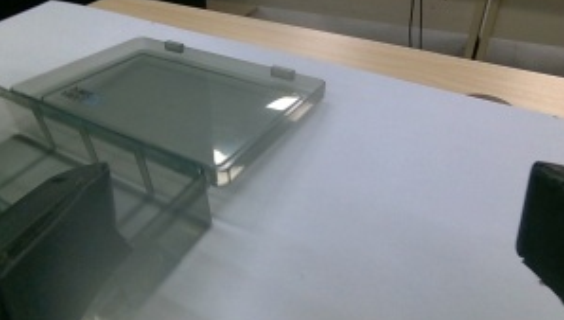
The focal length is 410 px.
Query: How far from the camera would you say the box at 19,150 is (centimetres)?
Result: Roughly 29 centimeters.
Query: The surface at 428,260 — depth (centimetres)?
Result: The camera is 21 centimeters from the surface at 428,260.
Query: Is the surface at 337,194 more distant from the camera than 20 centimeters?
Result: Yep
Query: Between the surface at 228,201 and the surface at 218,108, what's closest to the camera?
Result: The surface at 228,201 is nearer the lens.
Query: Looking at this photo, what's the depth of the surface at 494,50 (centimetres)?
Result: It's 138 centimeters away.
Query: Please identify which of the surface at 4,6 and the surface at 396,235 is nearest the camera.
Result: The surface at 396,235 is closer to the camera.
Query: The surface at 337,194 from the surface at 428,260, distance (centimetres)?
Result: Roughly 6 centimeters.
